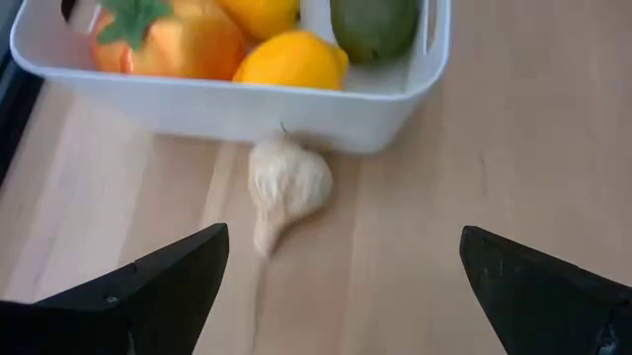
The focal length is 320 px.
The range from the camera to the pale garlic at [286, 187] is 6.4 in.
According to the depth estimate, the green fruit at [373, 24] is 6.9 in from the camera.
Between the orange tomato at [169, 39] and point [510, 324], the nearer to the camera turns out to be point [510, 324].
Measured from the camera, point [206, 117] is 6.7 in away.
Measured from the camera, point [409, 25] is 6.9 in away.
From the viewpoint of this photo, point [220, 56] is 6.9 in away.
